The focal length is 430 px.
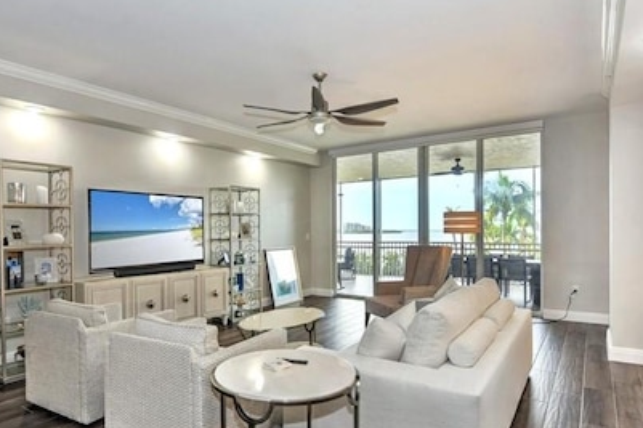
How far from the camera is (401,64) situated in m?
3.96

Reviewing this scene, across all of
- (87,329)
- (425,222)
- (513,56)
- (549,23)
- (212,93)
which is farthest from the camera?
(425,222)

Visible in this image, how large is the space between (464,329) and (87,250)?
12.9 ft

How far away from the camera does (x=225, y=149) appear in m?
6.32

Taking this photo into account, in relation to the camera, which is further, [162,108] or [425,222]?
[425,222]

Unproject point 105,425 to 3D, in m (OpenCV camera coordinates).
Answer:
(-1.33, 1.30, 2.50)

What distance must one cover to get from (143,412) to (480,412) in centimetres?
169

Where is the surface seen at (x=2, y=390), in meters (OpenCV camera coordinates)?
(-2.61, 1.44, 3.30)

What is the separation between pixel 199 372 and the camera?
2.03 meters

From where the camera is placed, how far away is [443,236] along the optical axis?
7040mm

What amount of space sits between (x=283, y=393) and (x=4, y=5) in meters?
2.99

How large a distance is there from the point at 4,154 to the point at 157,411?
3211 mm

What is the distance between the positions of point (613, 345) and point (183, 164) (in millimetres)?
5253

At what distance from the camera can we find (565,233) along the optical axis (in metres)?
6.00

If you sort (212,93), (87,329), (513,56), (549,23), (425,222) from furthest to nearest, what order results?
1. (425,222)
2. (212,93)
3. (513,56)
4. (549,23)
5. (87,329)

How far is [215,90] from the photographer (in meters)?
4.51

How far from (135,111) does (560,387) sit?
16.0 ft

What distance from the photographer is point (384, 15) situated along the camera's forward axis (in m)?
3.04

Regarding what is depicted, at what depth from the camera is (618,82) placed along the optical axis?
3620 millimetres

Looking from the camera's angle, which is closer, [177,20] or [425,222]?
[177,20]

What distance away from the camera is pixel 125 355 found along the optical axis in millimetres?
2281

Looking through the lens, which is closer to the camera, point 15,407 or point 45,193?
point 15,407

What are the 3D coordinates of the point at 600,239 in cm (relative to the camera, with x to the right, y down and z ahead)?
(353, 35, 578)
